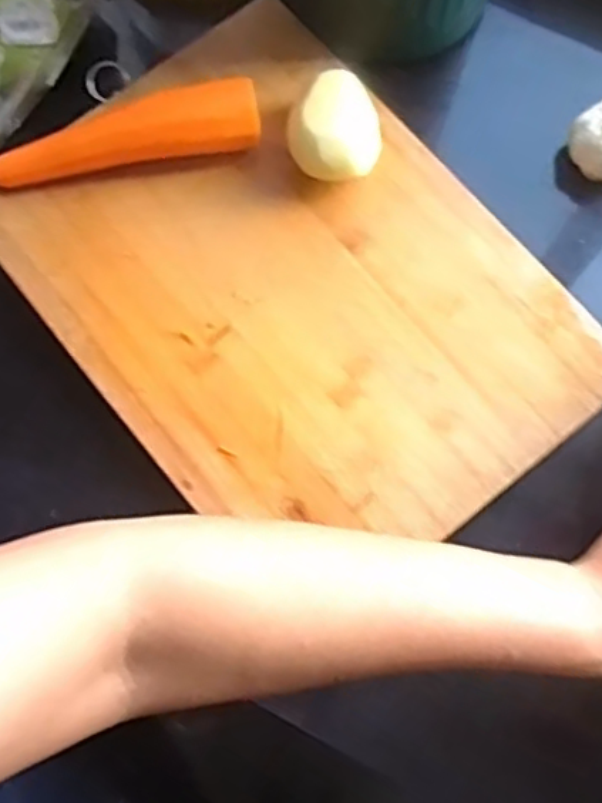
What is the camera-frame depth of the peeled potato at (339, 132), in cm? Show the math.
Edges: (333, 67), (333, 183)
True span parallel to the image plane ~ 7.6 cm
Span in the image = 183 - 67 = 116 px
Focal length ~ 850 px
Depth = focal length * true span / span in the image = 850 * 7.6 / 116 = 55.7 cm
